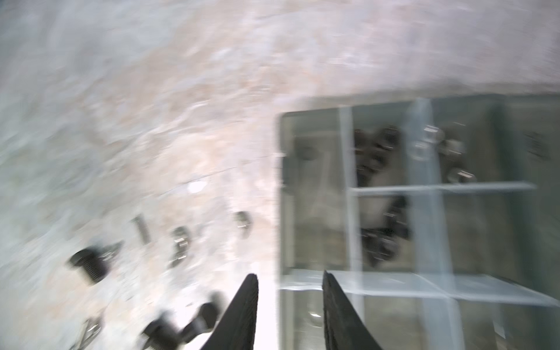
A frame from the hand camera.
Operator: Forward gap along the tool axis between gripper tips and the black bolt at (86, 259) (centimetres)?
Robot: 10.8 cm
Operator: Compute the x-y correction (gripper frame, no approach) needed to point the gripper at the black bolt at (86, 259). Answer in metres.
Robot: left 0.244 m and down 0.109 m
